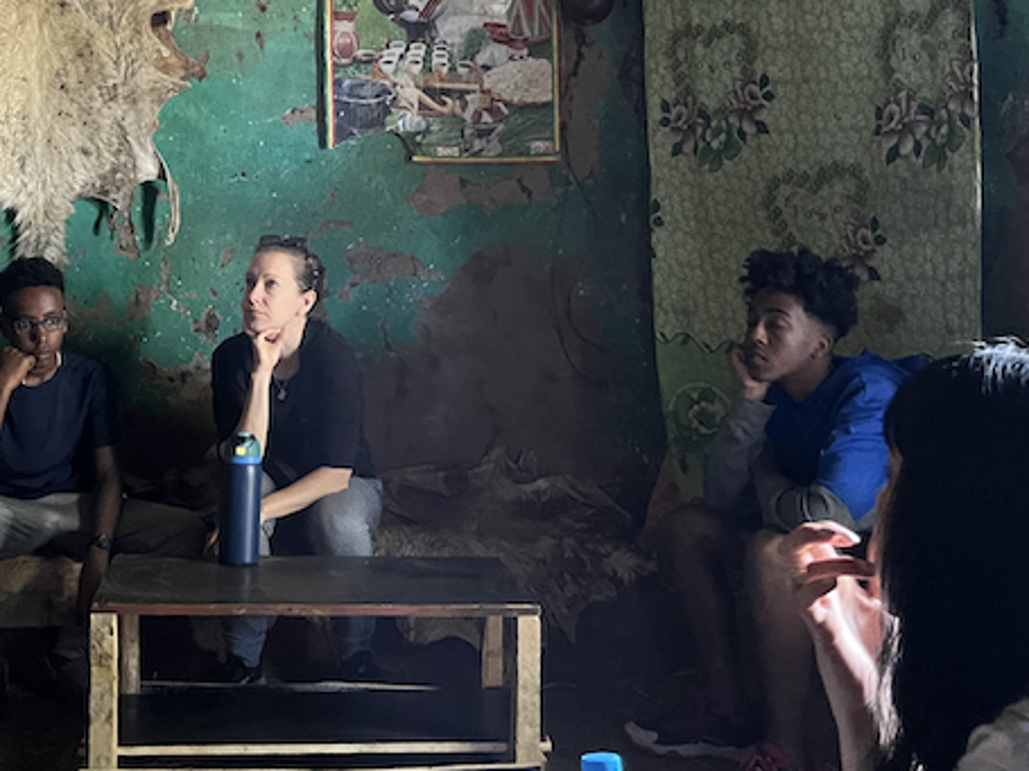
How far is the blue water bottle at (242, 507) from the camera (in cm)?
301.4
